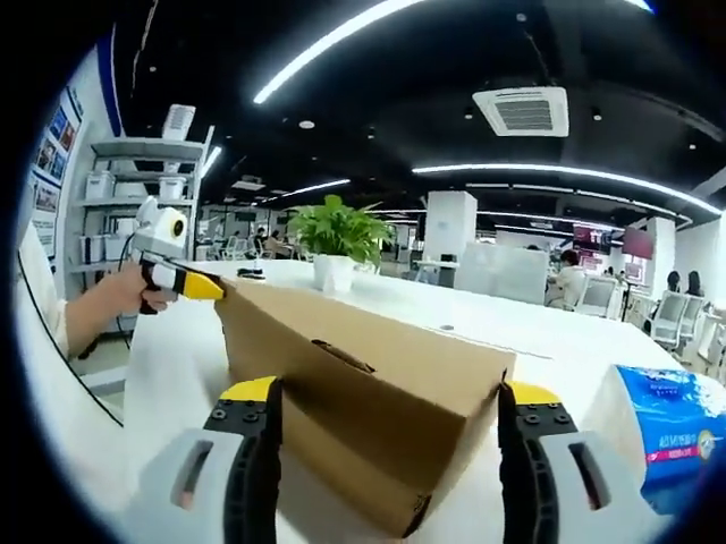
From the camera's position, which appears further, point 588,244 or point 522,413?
point 588,244

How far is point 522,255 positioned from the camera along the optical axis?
3.307 feet

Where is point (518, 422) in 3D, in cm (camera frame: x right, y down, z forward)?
(4.9, 5.3, 6.4)

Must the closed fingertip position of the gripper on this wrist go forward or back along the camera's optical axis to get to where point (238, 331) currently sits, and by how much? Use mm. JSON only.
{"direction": "forward", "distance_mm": 55}

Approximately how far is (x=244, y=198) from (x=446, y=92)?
5.042 meters

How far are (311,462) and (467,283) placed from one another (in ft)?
3.684

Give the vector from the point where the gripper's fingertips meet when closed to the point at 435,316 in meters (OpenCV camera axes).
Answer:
(0.129, 0.055, 0.508)

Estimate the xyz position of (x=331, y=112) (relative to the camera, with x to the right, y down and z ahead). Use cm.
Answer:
(-69.3, -220.1, 261.4)

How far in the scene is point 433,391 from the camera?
80mm

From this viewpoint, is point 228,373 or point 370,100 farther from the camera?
point 370,100

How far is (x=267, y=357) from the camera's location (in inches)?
5.67

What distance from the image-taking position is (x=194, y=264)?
111.8 centimetres

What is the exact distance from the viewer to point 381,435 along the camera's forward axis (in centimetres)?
8.4

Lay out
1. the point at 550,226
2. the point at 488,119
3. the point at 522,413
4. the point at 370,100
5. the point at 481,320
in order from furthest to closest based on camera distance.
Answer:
the point at 550,226 → the point at 370,100 → the point at 488,119 → the point at 481,320 → the point at 522,413

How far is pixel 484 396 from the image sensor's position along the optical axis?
81 mm

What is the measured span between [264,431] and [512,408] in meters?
0.095

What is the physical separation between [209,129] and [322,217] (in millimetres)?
1948

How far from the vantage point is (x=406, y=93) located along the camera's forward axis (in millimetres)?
2127

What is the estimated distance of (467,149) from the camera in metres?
3.190

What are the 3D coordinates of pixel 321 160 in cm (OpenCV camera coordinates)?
(-120.1, -225.8, 415.7)

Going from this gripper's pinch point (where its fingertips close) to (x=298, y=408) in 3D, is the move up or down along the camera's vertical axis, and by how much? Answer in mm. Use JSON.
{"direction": "down", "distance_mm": 24}

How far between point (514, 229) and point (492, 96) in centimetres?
413.1

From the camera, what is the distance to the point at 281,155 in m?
3.882

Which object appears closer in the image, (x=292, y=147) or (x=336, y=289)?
(x=336, y=289)

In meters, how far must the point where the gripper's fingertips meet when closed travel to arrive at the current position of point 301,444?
0.095

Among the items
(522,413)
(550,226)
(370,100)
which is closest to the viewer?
(522,413)

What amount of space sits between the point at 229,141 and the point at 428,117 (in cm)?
329.2
